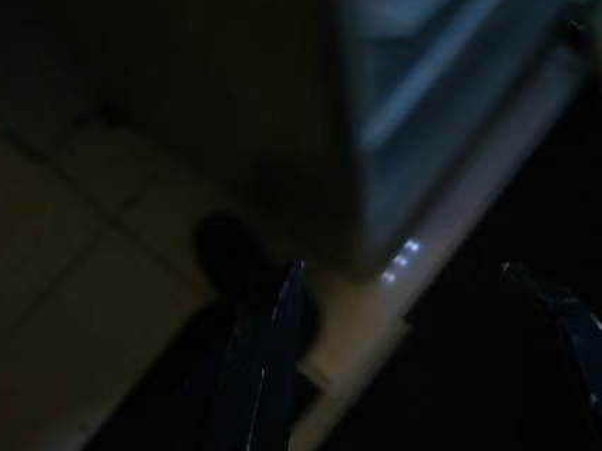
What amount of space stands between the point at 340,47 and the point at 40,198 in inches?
29.12

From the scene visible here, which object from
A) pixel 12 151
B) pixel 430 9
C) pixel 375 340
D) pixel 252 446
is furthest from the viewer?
pixel 12 151

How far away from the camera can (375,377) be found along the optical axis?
0.760 metres

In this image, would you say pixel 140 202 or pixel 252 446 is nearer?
pixel 252 446

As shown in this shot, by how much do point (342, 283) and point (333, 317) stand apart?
1.93 inches

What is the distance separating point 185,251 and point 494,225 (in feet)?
1.458

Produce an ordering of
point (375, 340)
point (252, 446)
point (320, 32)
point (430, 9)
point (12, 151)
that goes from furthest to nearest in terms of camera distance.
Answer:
point (12, 151)
point (375, 340)
point (430, 9)
point (320, 32)
point (252, 446)

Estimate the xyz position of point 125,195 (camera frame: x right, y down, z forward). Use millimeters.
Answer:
(-261, -45, 901)

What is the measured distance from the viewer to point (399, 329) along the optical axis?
2.549 ft

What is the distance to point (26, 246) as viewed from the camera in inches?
35.27

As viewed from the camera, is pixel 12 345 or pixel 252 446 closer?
pixel 252 446

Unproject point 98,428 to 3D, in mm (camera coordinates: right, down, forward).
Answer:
(-263, 266, 795)

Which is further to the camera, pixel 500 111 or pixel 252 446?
pixel 500 111

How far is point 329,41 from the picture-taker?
0.303m

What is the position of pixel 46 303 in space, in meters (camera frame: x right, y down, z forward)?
(-0.359, 0.111, 0.864)

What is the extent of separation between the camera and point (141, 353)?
0.818 m

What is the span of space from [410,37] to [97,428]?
631 millimetres

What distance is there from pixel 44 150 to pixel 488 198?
0.675 metres

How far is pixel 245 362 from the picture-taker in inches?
3.18

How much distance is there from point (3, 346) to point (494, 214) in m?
0.717

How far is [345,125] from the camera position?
38.7cm

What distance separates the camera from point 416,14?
1.776 ft

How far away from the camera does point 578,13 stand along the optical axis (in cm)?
86.7
